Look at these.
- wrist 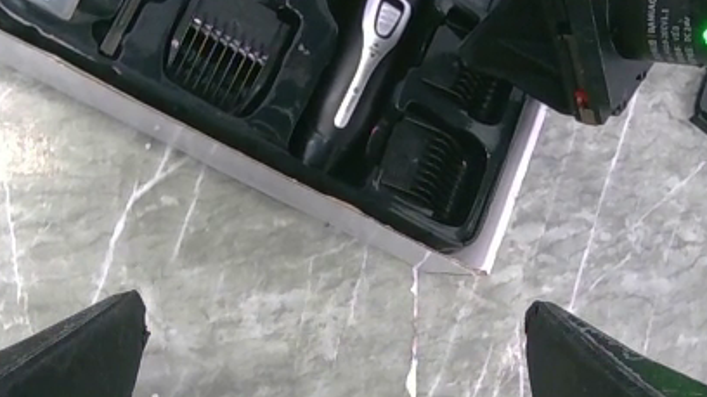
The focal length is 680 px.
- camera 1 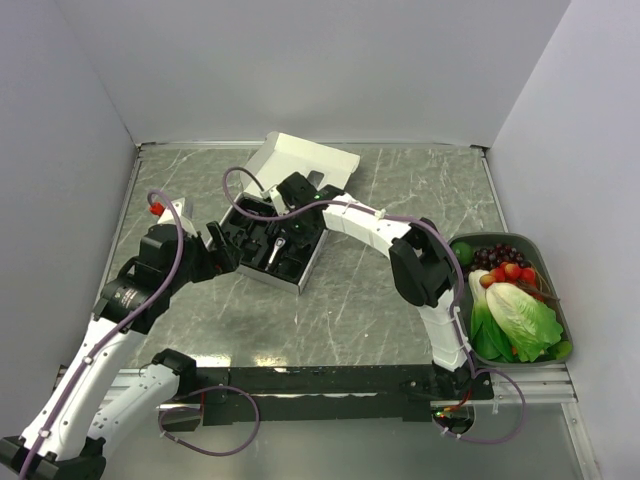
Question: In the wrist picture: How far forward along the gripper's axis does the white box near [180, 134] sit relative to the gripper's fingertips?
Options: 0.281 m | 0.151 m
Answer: 0.151 m

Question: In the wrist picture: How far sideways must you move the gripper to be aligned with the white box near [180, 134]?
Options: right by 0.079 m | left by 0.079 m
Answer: left by 0.079 m

